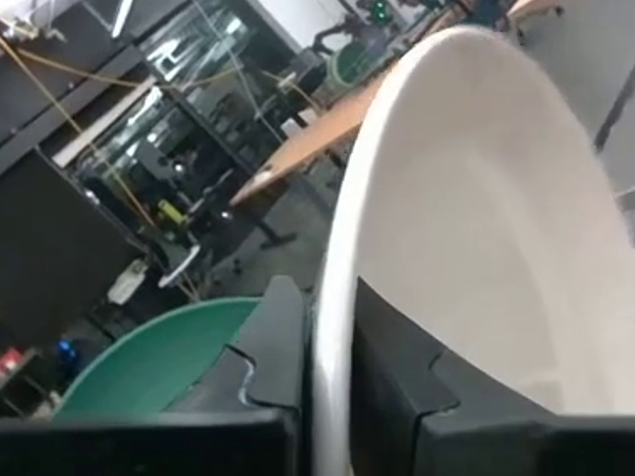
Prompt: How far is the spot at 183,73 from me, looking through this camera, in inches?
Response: 170.5 inches.

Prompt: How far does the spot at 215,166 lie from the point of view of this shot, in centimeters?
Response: 438.6 centimeters.

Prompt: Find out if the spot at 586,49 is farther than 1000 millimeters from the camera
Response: Yes.

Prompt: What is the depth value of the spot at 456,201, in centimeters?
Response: 17.1 centimeters.

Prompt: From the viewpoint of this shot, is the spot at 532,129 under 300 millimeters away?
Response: Yes.

